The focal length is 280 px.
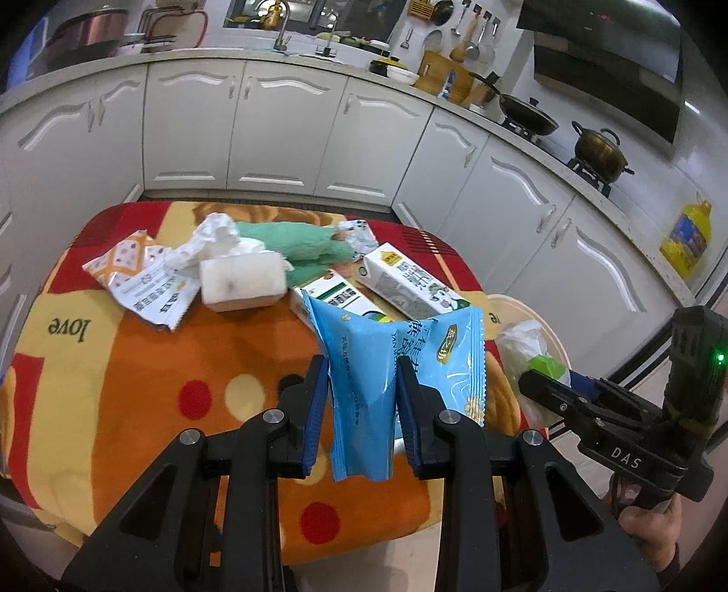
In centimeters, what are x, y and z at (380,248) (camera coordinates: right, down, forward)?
(2.2, -5.4, 30.6)

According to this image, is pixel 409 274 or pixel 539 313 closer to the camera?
pixel 409 274

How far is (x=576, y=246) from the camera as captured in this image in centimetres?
61.5

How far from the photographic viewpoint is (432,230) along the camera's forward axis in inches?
49.31

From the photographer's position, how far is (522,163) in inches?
29.90

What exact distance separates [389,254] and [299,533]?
0.272 metres

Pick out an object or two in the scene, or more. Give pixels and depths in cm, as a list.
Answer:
- rolled green towel cloth [296, 246]: 23.9 cm
- flat white-and-orange printed wrapper [137, 278]: 19.3 cm
- cartoon cow [440, 293]: 28.2 cm
- glossy light-blue plastic snack wrapper [391, 360]: 11.0 cm
- white curved cabinet doors [273, 137]: 109.4 cm
- desk [137, 364]: 16.7 cm

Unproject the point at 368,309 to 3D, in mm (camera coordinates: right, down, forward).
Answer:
(7, 11, 249)

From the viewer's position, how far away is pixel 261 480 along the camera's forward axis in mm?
53

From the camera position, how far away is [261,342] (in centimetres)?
22.4

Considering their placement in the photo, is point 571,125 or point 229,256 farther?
point 571,125

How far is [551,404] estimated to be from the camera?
0.134 m

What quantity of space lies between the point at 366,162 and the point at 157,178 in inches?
42.58

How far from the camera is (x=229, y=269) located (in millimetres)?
163

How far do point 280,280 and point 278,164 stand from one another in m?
1.261

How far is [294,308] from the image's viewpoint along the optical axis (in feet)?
0.826

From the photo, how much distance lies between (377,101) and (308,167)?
47.6 cm

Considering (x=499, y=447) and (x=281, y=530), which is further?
(x=281, y=530)
